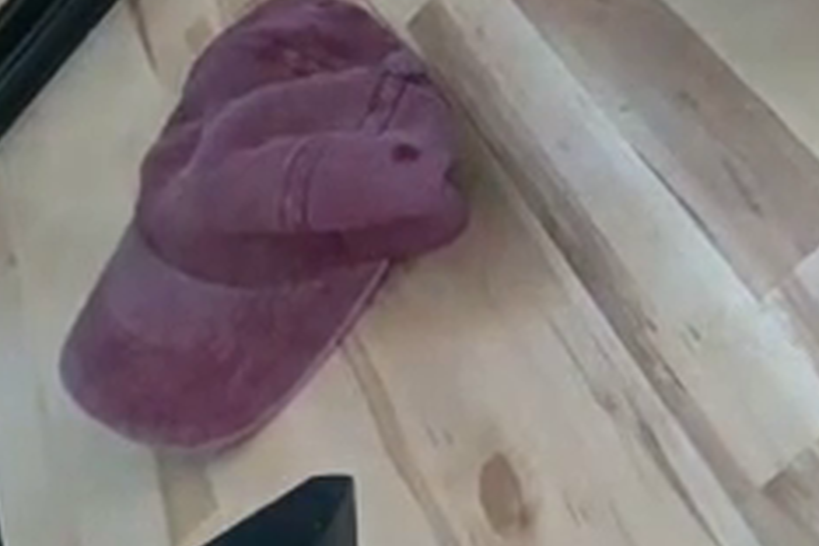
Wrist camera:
Q: If the stitched brim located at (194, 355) were pushed to the right in the image, would it end up nearer the photo's centre?
A: yes
Q: If you read the photo like a line of English text, does the stitched brim come before or after the middle?
A: before
Q: Cutting away the image from the bottom up, is the stitched brim gone before the hat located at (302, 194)?
A: yes
